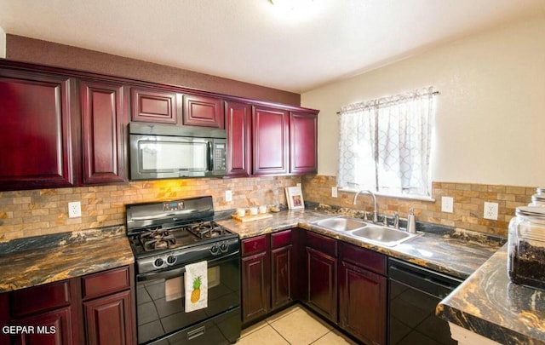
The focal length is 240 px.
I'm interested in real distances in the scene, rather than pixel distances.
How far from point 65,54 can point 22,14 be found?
0.39 meters

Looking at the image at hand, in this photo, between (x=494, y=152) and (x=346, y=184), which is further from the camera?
(x=346, y=184)

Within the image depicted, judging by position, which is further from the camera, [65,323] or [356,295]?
[356,295]

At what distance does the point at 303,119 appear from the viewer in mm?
3074

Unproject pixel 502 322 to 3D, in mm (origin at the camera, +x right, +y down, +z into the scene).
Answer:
(773, 503, 809)

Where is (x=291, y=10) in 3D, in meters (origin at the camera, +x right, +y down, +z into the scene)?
(0.12, -1.03, 1.54)

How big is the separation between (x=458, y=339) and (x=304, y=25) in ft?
6.27

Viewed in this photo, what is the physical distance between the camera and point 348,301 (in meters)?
2.14

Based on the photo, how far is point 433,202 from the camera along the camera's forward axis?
2137 mm

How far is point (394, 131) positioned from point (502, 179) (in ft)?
2.97

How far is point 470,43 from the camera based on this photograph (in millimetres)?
1895

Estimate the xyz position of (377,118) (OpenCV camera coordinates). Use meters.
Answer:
(1.10, -0.56, 2.52)

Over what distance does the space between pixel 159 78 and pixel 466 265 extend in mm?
2871

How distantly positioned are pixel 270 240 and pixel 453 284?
1455 millimetres

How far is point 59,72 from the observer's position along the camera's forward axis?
166 centimetres

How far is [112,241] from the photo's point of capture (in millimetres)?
2000

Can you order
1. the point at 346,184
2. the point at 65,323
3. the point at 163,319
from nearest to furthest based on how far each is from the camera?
the point at 65,323
the point at 163,319
the point at 346,184

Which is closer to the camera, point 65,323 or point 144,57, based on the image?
point 65,323

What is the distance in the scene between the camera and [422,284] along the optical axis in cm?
161

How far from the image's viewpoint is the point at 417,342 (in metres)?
1.65

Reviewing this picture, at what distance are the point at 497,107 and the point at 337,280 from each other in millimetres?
1875

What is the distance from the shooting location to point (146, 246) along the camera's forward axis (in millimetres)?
1828

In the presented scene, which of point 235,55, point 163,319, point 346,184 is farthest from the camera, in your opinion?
point 346,184
